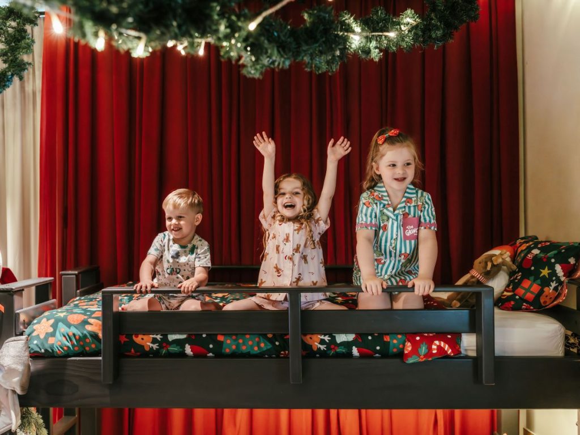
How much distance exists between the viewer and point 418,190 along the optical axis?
2066mm

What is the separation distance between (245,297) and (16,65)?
64.5 inches

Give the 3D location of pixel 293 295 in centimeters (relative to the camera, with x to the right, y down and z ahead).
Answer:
(1, 29, 176)

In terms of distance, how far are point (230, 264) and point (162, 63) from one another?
1.35m

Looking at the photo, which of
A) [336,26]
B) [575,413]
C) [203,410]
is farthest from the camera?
[203,410]

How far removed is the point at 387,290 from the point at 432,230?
415mm

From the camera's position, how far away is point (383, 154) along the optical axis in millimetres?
2021

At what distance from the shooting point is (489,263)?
2.20 metres

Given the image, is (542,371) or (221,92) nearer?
(542,371)

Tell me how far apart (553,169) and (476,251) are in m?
0.63

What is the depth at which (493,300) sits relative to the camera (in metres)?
1.73

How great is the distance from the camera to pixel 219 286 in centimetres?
188

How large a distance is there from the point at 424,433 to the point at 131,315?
189cm

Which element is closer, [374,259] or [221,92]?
[374,259]

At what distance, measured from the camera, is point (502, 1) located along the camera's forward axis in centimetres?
283

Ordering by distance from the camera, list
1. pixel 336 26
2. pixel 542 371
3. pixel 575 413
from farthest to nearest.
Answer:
pixel 575 413, pixel 542 371, pixel 336 26

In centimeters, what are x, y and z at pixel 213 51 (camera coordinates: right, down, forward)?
(-48, -104, 294)

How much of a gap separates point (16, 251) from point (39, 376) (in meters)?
1.53

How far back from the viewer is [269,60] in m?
1.27

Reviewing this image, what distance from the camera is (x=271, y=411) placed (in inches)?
112

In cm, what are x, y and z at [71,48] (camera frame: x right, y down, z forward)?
(-140, -108, 298)

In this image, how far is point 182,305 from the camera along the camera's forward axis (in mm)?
2055

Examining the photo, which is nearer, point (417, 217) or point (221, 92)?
point (417, 217)
